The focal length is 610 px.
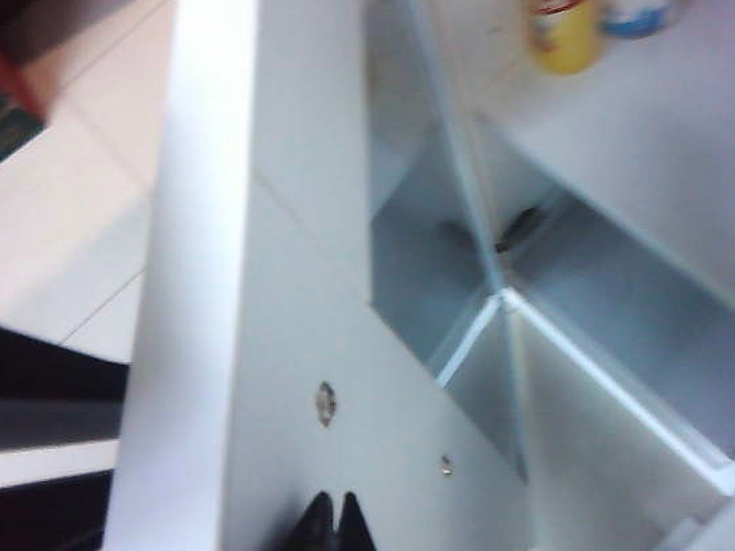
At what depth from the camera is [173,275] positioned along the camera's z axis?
0.099 meters

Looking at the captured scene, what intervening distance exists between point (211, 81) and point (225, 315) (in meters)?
0.045

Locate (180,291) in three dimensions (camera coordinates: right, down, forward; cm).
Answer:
(-3.0, 0.3, 9.8)

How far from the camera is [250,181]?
0.103 metres

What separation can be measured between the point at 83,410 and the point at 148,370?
0.046m

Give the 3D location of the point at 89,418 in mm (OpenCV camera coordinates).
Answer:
(-60, 31, 134)

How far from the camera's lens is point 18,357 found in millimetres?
126

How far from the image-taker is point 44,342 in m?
0.131

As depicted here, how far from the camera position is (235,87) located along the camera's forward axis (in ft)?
0.359

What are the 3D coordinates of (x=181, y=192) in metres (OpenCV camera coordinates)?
(-0.031, -0.014, 0.105)

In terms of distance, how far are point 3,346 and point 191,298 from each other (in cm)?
5.3

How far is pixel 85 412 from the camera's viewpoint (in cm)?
13.1

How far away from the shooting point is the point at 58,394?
126mm

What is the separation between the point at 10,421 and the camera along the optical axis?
0.129 meters

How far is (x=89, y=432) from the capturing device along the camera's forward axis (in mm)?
140
